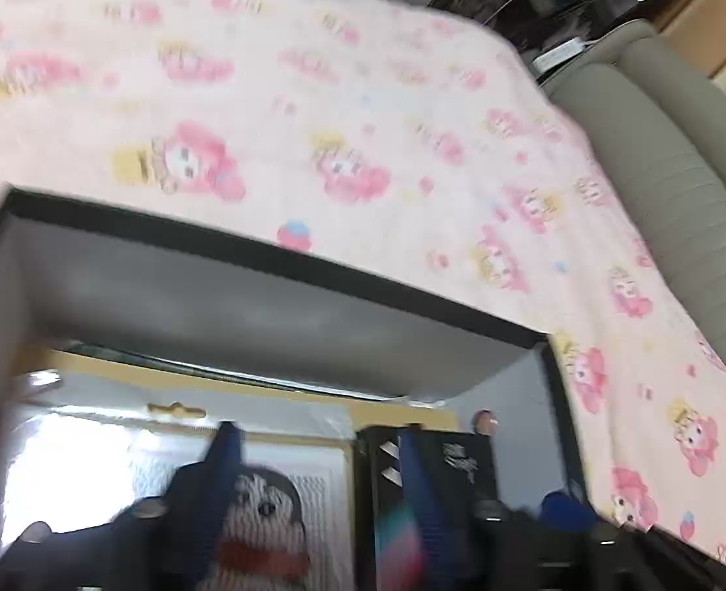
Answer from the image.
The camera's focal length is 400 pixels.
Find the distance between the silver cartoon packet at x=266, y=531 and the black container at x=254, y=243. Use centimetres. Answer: Around 12.3 cm.
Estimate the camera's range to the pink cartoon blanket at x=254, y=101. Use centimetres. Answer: Around 35.5 cm.
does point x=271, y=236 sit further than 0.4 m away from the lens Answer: No
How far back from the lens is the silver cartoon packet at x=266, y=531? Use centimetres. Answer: About 14.8 cm.
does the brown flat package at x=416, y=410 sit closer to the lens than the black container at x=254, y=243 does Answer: No
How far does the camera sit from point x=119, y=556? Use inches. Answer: The camera is 2.1 in from point x=119, y=556.
